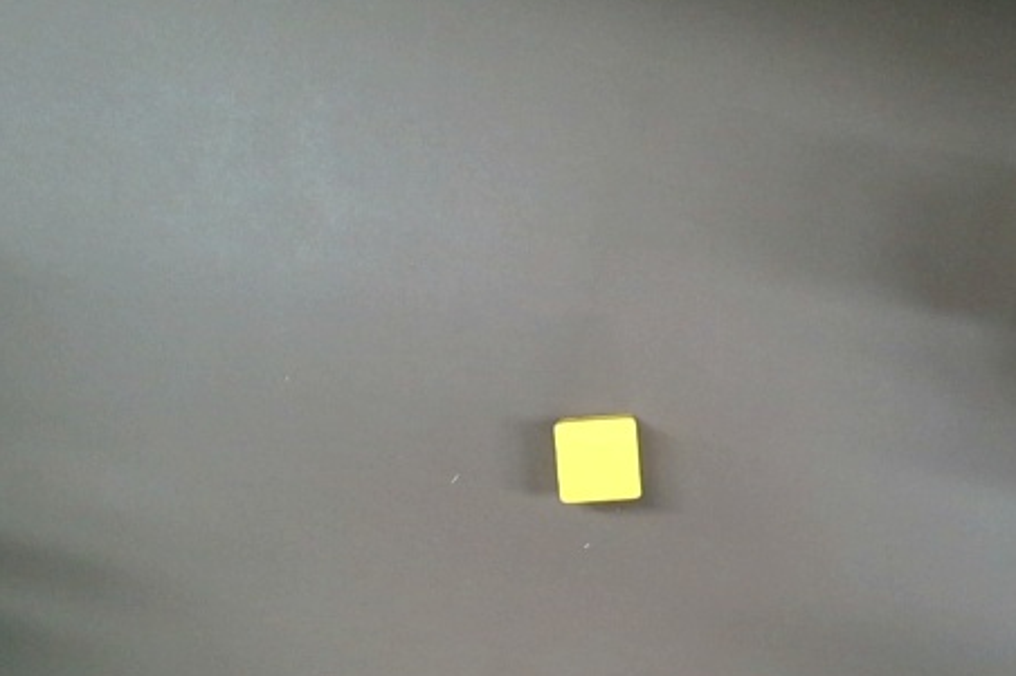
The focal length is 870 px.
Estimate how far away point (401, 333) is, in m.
0.572
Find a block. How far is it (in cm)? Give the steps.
Pixel: (596, 459)
Endpoints: (553, 463), (643, 458)
Apparent size = sqrt((643 - 553)^2 + (463 - 458)^2) = 90 px
True size ≈ 5.4 cm
Distance from the camera = focal length * true size / apparent size = 870 * 5.4 / 90 = 52.2 cm
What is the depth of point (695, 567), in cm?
57.8
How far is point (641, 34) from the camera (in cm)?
54.5
